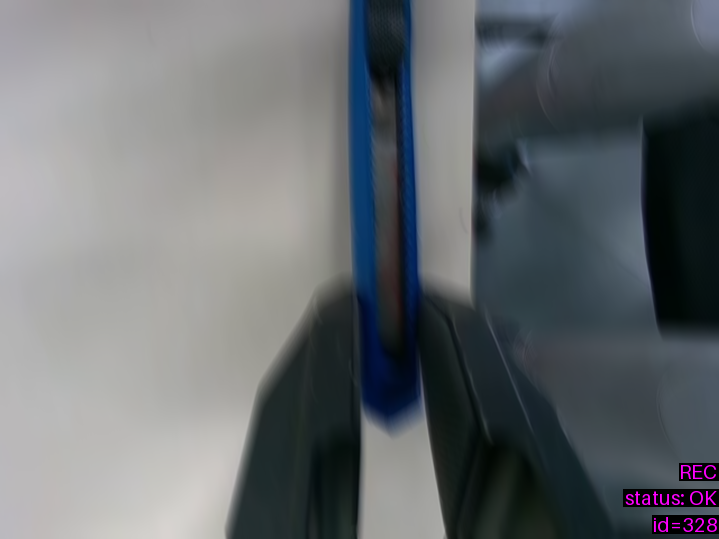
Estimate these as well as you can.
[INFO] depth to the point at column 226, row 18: 11.1 centimetres
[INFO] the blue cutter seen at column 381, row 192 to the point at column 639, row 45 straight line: 28.6 centimetres
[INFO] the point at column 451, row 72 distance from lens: 10.9 centimetres
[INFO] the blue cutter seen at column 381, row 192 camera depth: 9.8 centimetres
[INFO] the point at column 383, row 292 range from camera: 9.6 centimetres
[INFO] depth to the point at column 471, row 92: 10.9 centimetres
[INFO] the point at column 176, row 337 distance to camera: 10.5 centimetres
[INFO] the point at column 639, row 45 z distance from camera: 28.1 centimetres
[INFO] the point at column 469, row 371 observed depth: 6.6 centimetres
